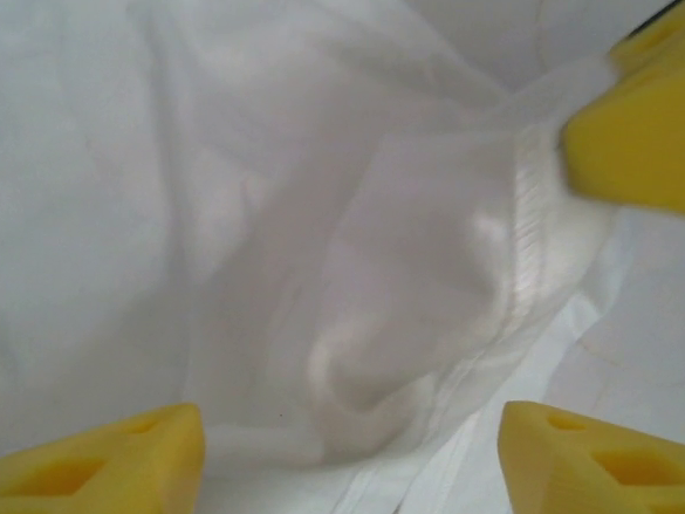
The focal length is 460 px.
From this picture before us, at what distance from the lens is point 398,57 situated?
0.915 feet

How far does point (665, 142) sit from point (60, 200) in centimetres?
21.4

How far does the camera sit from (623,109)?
0.247ft

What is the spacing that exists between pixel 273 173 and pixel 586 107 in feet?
0.541

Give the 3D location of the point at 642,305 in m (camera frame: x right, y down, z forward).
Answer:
(0.172, 0.028, 0.261)

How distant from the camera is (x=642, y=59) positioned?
9.2 centimetres

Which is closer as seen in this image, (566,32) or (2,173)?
(2,173)

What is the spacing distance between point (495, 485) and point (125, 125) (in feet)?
0.778

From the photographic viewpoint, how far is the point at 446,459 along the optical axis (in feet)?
0.657

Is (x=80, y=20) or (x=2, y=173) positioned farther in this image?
(x=80, y=20)

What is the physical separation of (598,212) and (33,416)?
0.194 metres

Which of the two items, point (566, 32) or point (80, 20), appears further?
point (566, 32)

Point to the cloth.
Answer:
(437, 279)

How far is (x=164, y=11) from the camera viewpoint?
24.6cm

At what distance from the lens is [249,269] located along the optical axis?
21.0 cm

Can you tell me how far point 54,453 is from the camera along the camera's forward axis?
0.072m

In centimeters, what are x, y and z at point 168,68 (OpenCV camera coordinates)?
(-9.0, -9.7, 23.5)

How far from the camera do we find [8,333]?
0.176 meters
